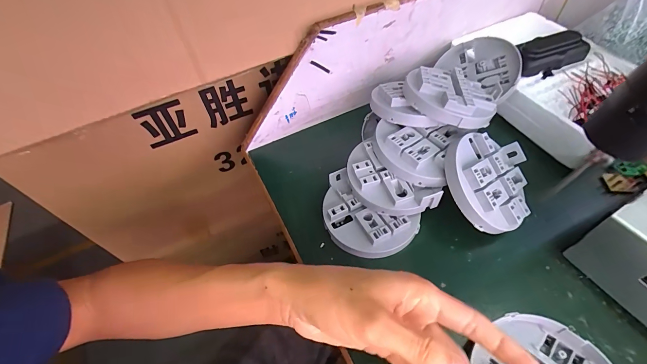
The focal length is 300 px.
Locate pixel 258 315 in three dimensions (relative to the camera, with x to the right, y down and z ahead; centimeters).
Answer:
(-5.2, 10.5, 23.9)

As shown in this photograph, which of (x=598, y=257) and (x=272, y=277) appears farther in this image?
(x=598, y=257)

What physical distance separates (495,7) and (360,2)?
0.703ft

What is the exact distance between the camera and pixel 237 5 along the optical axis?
0.718 feet

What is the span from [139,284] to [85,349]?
2.881 ft

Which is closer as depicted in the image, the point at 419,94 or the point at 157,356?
the point at 419,94

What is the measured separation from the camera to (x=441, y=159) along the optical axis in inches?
12.11

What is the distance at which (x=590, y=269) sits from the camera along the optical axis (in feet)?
0.90

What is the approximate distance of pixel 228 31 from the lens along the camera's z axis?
281 mm

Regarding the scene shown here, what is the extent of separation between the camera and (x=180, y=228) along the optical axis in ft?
1.77

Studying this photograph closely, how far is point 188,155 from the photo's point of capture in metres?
0.46

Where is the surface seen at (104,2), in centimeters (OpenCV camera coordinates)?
(-23.1, -19.0, 32.0)

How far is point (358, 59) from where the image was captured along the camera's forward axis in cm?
38.3

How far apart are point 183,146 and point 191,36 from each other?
0.18m

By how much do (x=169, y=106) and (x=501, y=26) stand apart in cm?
49.8

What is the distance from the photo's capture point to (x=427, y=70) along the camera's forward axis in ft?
1.13

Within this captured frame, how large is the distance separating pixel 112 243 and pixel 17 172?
0.556ft

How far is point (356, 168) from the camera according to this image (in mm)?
323

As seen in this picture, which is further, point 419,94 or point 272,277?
point 419,94

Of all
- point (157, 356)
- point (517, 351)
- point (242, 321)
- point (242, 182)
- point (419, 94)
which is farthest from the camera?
point (157, 356)

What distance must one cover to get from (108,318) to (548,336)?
380 mm

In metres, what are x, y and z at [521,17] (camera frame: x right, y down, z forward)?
(0.302, -0.252, 0.463)

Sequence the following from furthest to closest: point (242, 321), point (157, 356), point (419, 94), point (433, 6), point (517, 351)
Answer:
point (157, 356), point (433, 6), point (419, 94), point (242, 321), point (517, 351)
